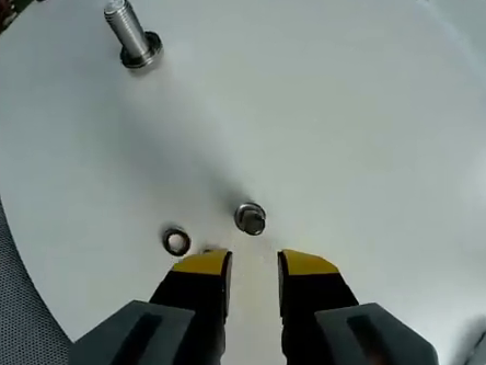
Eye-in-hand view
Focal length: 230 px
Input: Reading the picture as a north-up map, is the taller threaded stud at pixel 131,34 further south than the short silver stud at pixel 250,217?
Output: no
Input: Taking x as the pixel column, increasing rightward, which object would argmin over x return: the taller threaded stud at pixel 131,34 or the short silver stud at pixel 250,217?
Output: the taller threaded stud
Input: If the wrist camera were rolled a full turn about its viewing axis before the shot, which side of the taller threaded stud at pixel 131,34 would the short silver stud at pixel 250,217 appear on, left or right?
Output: right
